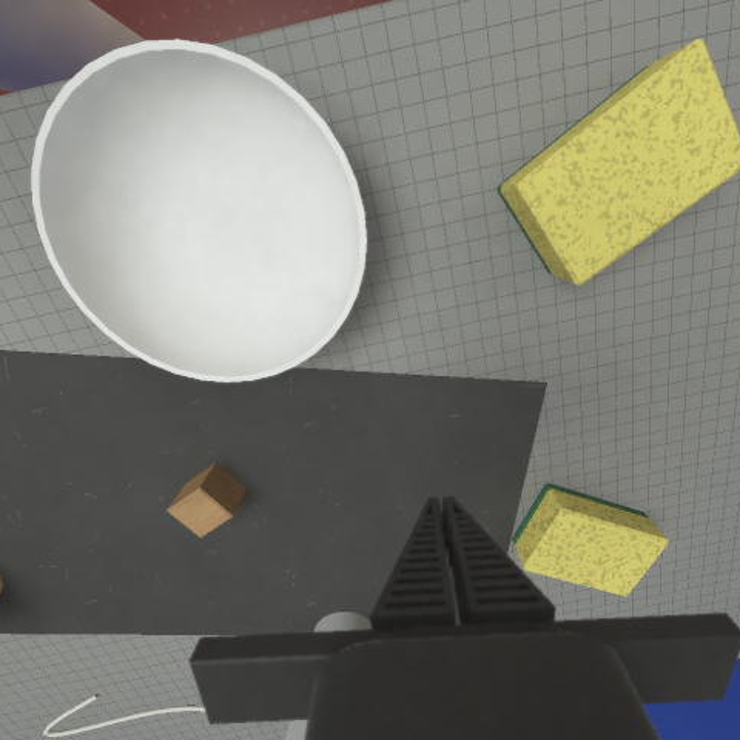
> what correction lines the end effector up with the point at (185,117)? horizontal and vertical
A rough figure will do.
left 116 millimetres / up 138 millimetres
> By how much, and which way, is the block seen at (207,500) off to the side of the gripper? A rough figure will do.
left 137 millimetres
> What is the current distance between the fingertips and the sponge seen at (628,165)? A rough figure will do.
178 millimetres
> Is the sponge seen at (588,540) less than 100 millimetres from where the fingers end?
no
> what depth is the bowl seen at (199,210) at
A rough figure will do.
220 millimetres
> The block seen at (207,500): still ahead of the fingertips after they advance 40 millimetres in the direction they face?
yes
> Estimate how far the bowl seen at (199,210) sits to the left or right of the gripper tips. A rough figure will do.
left 122 millimetres
